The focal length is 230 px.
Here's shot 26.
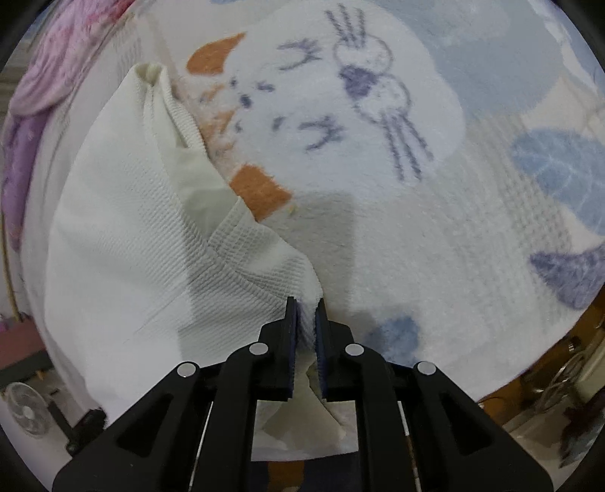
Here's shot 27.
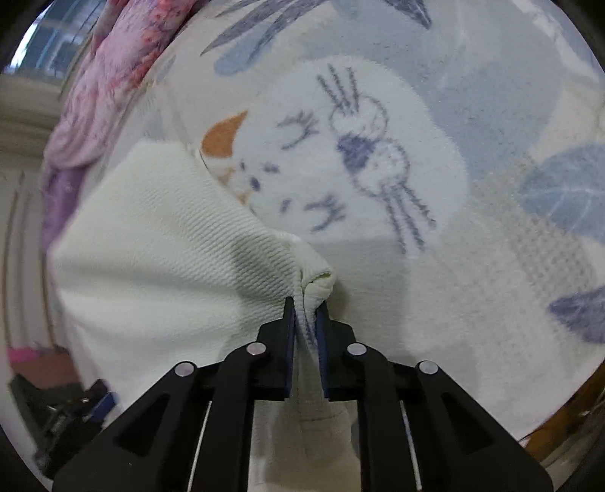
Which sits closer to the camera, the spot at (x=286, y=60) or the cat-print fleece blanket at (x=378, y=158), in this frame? The cat-print fleece blanket at (x=378, y=158).
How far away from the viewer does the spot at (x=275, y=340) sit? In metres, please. 0.084 meters.
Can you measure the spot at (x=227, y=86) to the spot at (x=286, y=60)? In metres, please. 0.060 meters.
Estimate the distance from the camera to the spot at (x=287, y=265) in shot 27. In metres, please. 0.118 meters.
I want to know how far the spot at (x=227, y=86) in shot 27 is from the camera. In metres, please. 0.162 meters.
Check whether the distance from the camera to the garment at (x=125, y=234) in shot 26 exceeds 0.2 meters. No.
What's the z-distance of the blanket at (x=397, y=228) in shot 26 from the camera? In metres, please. 0.117 meters.
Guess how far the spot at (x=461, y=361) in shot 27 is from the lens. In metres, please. 0.086 meters.
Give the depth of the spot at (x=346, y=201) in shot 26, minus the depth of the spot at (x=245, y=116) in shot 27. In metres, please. -0.028 meters.
